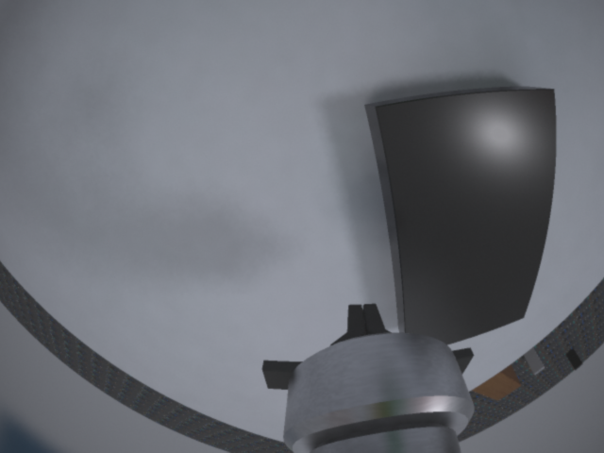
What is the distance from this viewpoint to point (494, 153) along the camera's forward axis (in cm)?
13.1

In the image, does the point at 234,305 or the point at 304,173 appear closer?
the point at 304,173

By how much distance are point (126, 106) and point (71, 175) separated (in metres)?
0.107

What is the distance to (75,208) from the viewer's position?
21.4 centimetres

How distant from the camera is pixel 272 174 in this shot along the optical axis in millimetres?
188

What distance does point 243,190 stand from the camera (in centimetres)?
19.5

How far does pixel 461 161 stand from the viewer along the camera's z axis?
13.6cm

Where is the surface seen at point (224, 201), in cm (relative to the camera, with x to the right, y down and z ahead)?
(-6.0, -1.9, 20.1)

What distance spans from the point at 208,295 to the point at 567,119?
1.259 feet

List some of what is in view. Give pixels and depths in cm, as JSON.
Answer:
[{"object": "box", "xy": [465, 204], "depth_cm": 14.8}]

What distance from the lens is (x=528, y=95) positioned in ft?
0.363

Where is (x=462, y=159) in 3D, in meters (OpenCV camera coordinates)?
(0.095, -0.040, 0.136)

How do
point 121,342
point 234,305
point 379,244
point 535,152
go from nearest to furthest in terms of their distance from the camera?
point 535,152 → point 379,244 → point 234,305 → point 121,342

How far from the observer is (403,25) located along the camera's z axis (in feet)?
0.435

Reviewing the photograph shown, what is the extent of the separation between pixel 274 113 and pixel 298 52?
4.5cm

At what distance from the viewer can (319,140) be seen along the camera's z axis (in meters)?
0.175

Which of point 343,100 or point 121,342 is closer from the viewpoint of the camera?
point 343,100

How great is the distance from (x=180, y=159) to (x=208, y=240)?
0.233 ft
